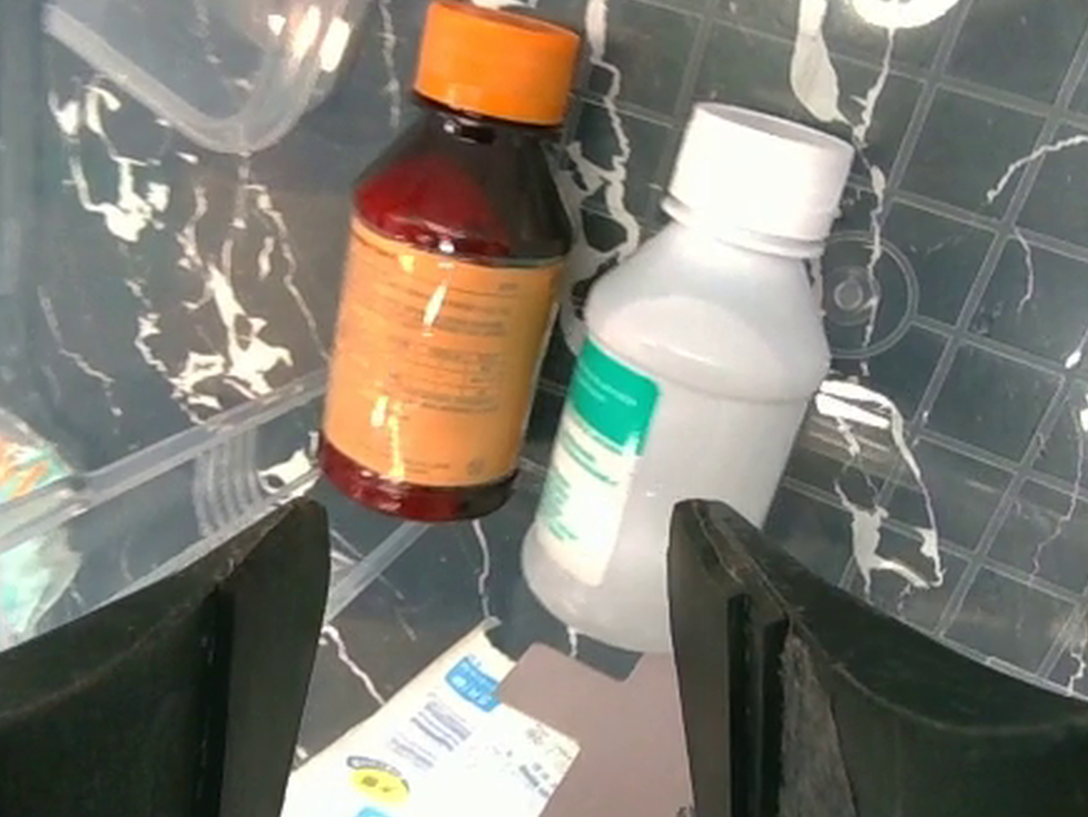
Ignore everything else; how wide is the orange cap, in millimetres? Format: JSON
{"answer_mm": 18}
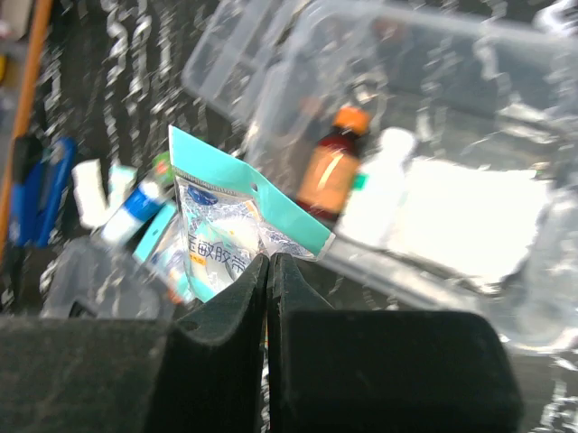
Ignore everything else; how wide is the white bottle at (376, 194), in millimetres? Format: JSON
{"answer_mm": 41}
